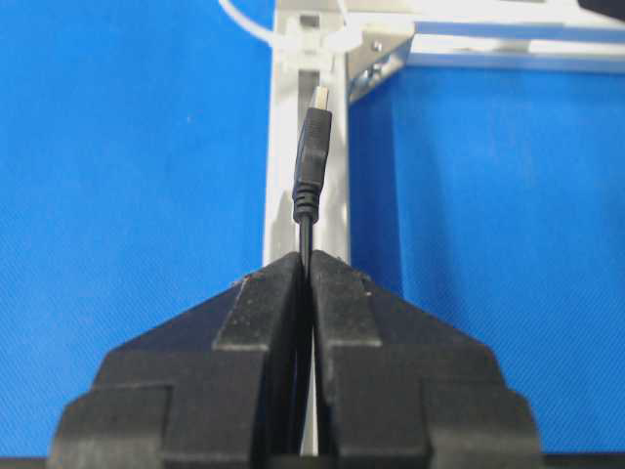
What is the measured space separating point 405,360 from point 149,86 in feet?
0.740

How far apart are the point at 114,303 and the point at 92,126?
8.1cm

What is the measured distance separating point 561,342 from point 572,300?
1.8 centimetres

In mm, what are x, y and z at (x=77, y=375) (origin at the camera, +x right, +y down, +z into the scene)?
(-80, 46, 219)

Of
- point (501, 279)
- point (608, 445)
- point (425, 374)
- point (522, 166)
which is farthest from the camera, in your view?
point (522, 166)

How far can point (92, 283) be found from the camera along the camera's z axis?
23.4 centimetres

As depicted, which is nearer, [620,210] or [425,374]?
[425,374]

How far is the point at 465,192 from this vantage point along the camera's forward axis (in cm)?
26.0

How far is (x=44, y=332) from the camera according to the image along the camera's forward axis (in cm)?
22.5

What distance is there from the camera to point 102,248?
0.241 m

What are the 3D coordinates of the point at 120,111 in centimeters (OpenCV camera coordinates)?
(-8.0, -5.6, 27.0)

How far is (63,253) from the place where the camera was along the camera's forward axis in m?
0.239

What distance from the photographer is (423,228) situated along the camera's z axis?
0.826 feet

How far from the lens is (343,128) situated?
0.237 metres

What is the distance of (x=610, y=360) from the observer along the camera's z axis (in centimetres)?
23.1

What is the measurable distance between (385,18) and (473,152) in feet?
0.220

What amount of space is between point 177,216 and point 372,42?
0.106 metres

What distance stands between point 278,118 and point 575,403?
0.484 feet

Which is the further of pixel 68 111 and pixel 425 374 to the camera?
pixel 68 111

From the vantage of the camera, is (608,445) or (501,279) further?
(501,279)

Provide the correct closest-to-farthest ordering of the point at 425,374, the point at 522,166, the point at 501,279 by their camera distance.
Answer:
the point at 425,374
the point at 501,279
the point at 522,166

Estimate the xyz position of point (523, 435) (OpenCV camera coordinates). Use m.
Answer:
(0.024, 0.021, 0.070)

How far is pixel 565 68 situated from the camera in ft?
0.945
